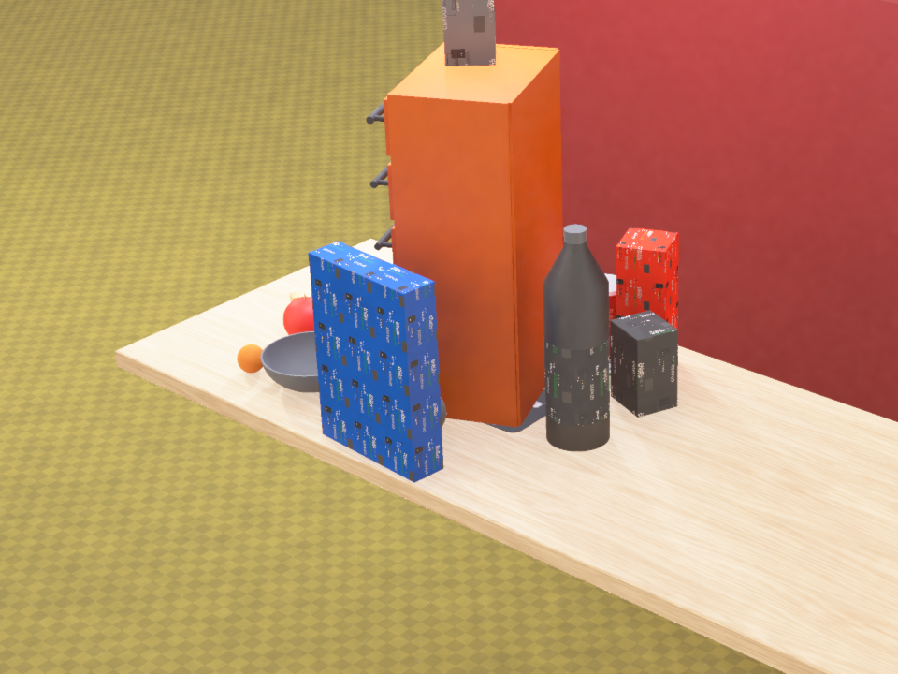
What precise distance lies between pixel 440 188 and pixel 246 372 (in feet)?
1.601

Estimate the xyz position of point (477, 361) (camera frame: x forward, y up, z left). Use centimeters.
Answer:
(275.5, -3.4, -4.0)

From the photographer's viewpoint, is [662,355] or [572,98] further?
[572,98]

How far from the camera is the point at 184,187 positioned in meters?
5.483

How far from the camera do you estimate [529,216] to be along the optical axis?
271.4 centimetres

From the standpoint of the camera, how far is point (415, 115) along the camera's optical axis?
2.622m

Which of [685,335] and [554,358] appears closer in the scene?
[554,358]

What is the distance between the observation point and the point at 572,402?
2681 millimetres

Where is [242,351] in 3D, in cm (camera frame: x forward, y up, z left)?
(294.7, -2.1, 30.5)

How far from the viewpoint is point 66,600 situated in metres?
3.652

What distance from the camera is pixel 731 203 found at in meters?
3.254

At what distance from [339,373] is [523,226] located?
0.319 metres

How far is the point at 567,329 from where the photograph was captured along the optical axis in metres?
2.634

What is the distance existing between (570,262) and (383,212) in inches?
105.68

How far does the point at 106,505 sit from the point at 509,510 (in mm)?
1571

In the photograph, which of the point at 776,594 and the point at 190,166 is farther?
the point at 190,166

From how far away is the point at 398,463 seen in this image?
2.669 metres

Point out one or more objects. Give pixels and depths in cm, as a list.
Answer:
- box (377,359): 262.5 cm
- bottle (576,347): 264.3 cm
